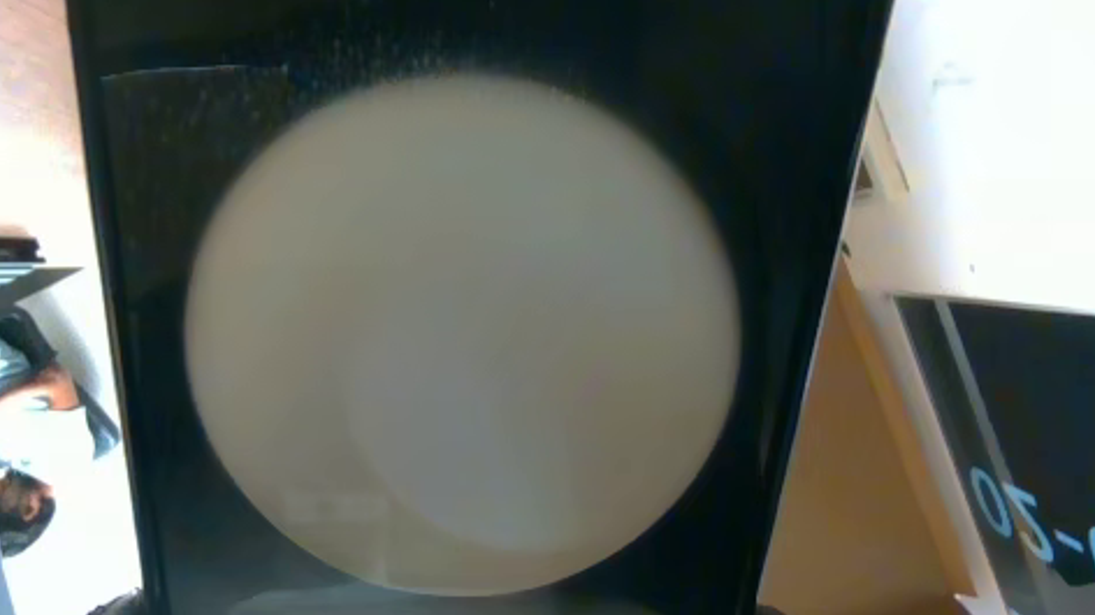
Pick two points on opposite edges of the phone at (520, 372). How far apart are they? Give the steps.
Actual size ~ 7.3 cm
Edges: (117, 372), (806, 372)
Size in pixels = 806 - 117 = 689 px
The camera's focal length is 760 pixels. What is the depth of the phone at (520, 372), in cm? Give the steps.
Distance from the camera = focal length * actual size / size in pixels = 760 * 7.3 / 689 = 8.1 cm
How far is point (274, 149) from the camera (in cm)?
7.2
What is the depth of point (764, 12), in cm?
6.8
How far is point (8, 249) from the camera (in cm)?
63.2
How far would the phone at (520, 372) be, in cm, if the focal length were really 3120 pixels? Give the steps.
Distance from the camera = focal length * actual size / size in pixels = 3120 * 7.3 / 689 = 33.1 cm
